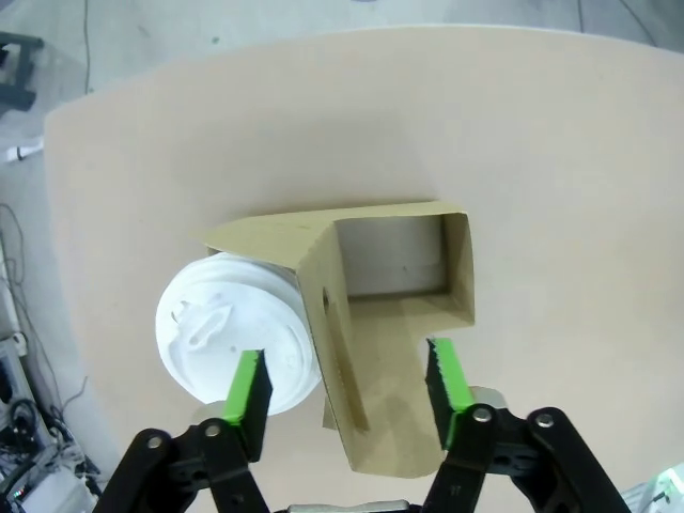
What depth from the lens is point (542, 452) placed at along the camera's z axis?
0.08m

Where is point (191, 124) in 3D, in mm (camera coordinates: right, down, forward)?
(-140, -129, 329)

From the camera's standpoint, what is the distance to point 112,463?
1591 mm

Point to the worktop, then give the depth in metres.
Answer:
(535, 160), 0.324 metres

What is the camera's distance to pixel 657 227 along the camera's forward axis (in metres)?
0.33

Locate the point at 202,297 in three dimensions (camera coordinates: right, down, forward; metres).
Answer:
(-0.067, 0.017, 0.178)

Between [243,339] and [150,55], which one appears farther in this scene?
[150,55]

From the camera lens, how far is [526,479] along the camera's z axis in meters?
0.09

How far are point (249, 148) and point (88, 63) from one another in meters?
1.44

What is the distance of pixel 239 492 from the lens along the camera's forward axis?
76 mm

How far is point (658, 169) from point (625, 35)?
4.152 feet

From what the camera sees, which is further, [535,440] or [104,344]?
[104,344]

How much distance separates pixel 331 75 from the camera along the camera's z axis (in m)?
0.32

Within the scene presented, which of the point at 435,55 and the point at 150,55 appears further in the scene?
the point at 150,55

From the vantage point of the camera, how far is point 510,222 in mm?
336

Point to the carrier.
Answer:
(390, 331)

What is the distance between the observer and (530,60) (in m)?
0.30

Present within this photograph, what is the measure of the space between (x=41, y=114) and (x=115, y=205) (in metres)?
1.50

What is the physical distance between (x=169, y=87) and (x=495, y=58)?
1.019ft
